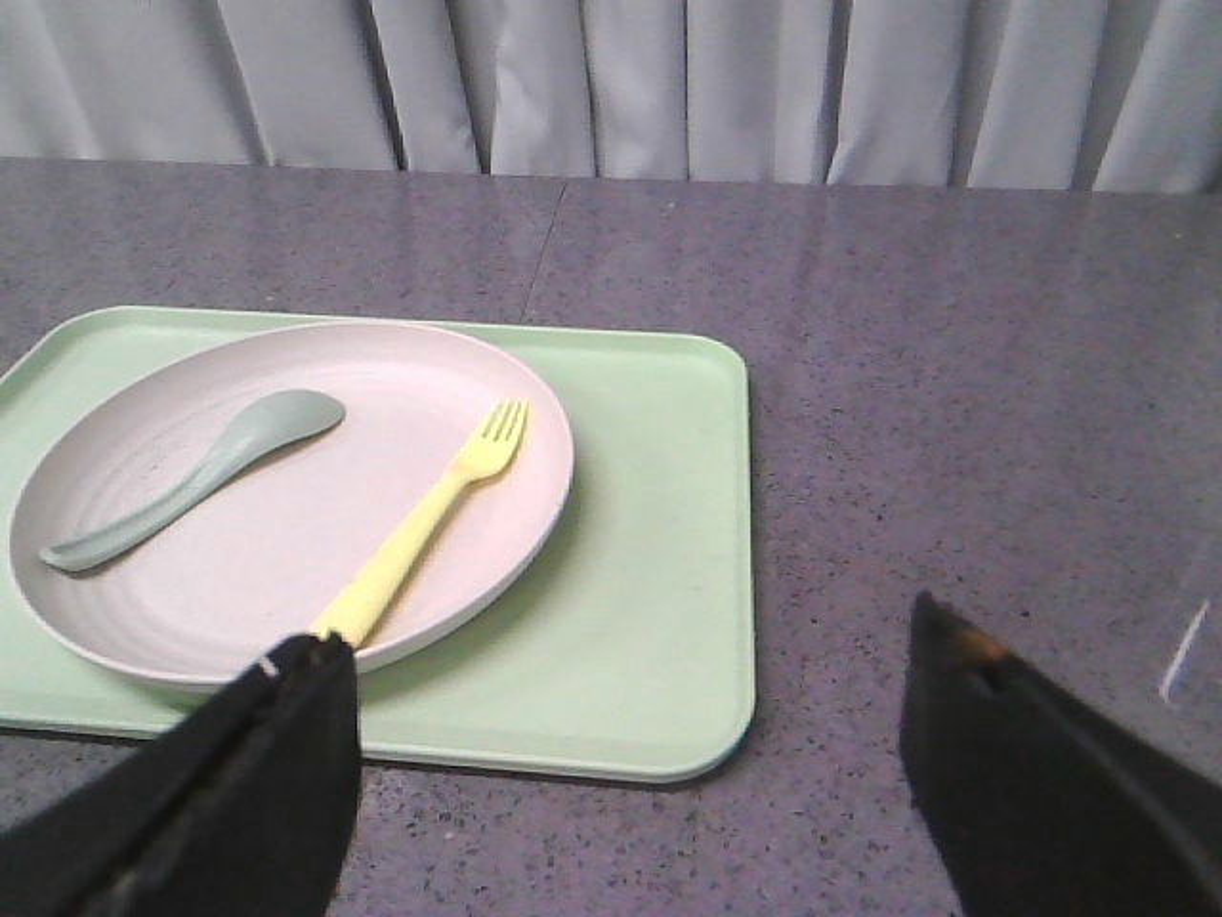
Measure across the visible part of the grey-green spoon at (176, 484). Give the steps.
True size ≈ 13.9 cm
Opposite edges: (47, 563), (323, 396)
Size in pixels = √((323 - 47)² + (563 - 396)²) = 323 px
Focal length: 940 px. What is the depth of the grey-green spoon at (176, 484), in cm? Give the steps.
Distance from the camera = focal length × true size / size in pixels = 940 × 13.9 / 323 = 40.5 cm
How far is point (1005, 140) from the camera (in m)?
0.672
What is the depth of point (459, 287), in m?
0.584
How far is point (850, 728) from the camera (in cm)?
32.9
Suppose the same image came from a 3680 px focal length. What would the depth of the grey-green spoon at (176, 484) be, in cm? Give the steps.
Distance from the camera = focal length × true size / size in pixels = 3680 × 13.9 / 323 = 158.4 cm
